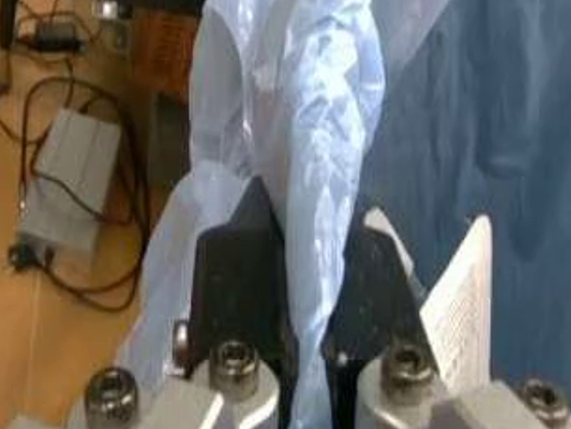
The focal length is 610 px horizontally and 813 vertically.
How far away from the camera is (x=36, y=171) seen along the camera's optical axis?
1045 millimetres

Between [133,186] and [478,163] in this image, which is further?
[133,186]

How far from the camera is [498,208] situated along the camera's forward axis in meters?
0.24

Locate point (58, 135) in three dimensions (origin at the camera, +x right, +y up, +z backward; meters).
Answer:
(-0.430, 0.111, -1.108)

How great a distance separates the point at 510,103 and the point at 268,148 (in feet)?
0.39

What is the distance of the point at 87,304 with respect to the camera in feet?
3.27

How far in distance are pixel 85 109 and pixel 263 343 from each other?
3.952ft

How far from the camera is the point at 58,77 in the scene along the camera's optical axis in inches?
48.88

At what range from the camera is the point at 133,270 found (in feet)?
3.47

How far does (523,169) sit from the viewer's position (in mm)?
228

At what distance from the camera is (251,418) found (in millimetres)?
91

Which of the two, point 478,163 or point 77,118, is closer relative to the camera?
point 478,163

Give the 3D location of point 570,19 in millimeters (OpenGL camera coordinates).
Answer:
(89, 46, -196)

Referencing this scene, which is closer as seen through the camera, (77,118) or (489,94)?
(489,94)

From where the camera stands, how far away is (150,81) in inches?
45.63

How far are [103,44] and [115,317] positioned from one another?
54.7 centimetres

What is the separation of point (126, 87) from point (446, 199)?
114.9 centimetres

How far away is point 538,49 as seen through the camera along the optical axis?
0.663ft

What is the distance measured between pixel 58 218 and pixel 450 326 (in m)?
0.95

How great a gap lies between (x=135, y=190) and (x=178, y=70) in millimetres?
193

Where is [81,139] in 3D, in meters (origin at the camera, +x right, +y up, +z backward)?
(-0.391, 0.107, -1.121)
